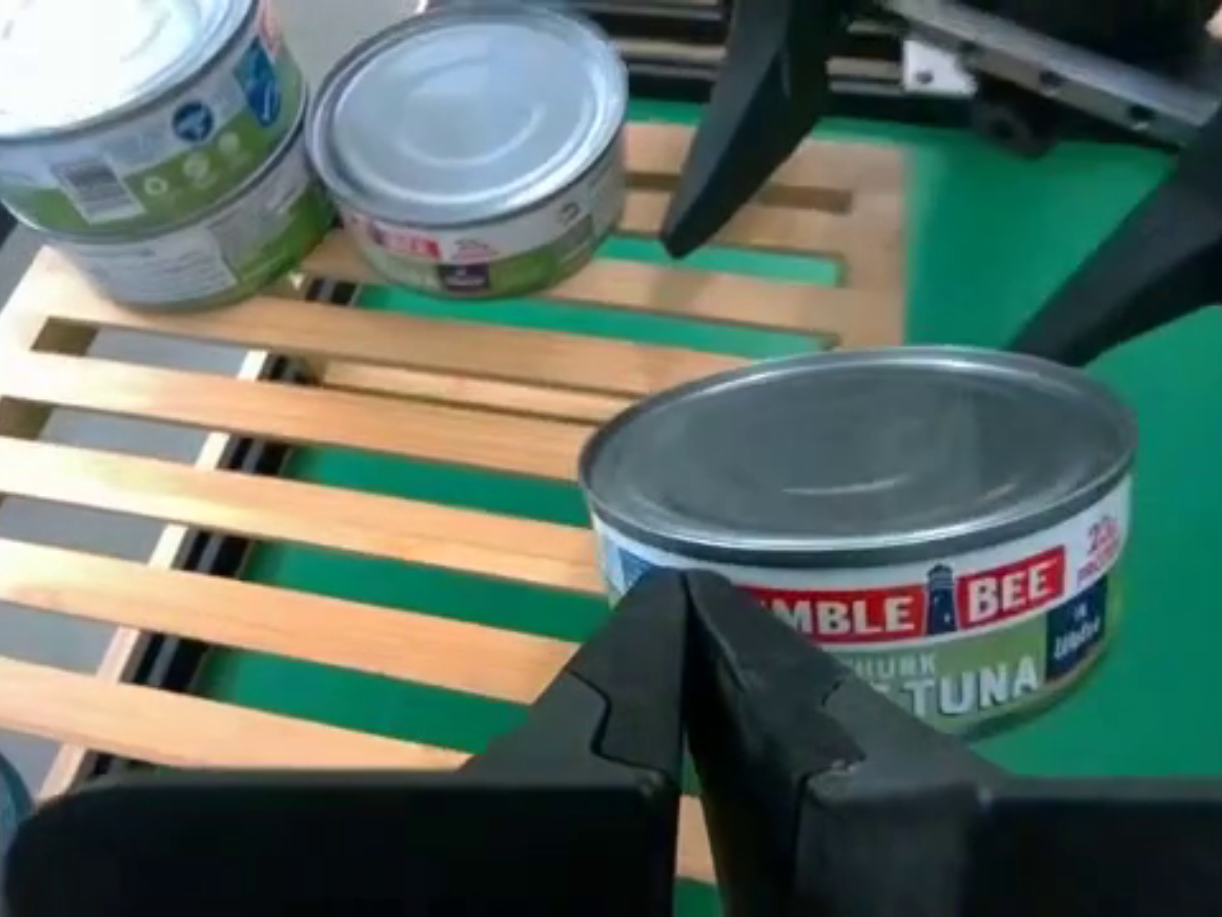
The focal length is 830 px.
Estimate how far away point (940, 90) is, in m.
0.472
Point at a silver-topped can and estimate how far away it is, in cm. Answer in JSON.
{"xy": [118, 100], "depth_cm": 17.3}
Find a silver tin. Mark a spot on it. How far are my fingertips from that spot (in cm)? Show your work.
Where the fingertips would meet: at (691, 611), depth: about 11.0 cm
Silver tin: at (899, 454), depth: about 12.7 cm
Ahead = object depth - fingertip depth = 12.7 - 11.0 = 1.7 cm
Right of the fingertips: about 3.4 cm
Down from the fingertips: about -2.1 cm
Total distance = sqrt(ahead^2 + right^2 + down^2) = sqrt(1.7^2 + 3.4^2 + (-2.1)^2) = 4.3 cm
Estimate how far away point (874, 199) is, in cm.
23.1
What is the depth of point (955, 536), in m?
0.106
